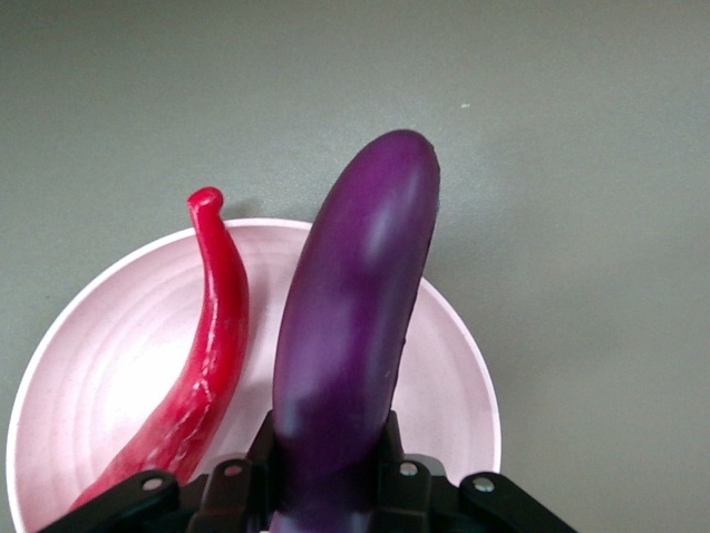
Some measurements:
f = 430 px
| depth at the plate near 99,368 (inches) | 7.2 |
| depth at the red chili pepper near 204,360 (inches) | 6.7 |
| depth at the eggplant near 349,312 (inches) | 4.8 |
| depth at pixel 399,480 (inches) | 4.4 |
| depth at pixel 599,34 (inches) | 8.1 |
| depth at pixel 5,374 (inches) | 7.5 |
